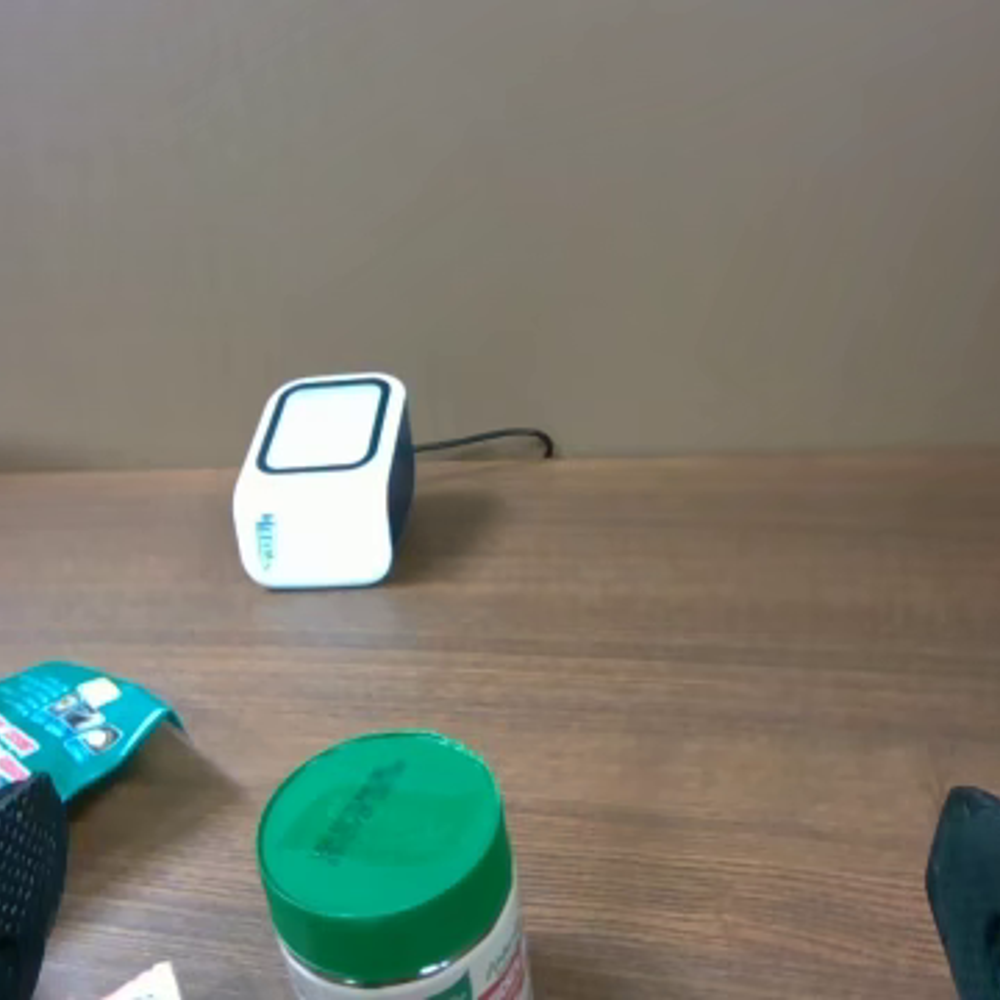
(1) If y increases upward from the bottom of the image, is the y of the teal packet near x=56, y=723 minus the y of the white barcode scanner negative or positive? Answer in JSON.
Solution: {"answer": "negative"}
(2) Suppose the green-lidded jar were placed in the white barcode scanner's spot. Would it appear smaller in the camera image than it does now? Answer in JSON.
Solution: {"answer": "yes"}
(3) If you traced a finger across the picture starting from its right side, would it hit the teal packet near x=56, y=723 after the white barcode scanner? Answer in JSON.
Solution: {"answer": "yes"}
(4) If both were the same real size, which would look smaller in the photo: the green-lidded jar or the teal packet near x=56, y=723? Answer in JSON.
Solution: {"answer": "the teal packet"}
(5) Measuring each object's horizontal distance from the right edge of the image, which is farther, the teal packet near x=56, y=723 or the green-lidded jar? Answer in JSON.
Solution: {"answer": "the teal packet"}
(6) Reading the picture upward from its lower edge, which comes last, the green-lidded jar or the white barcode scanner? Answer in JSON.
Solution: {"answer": "the white barcode scanner"}
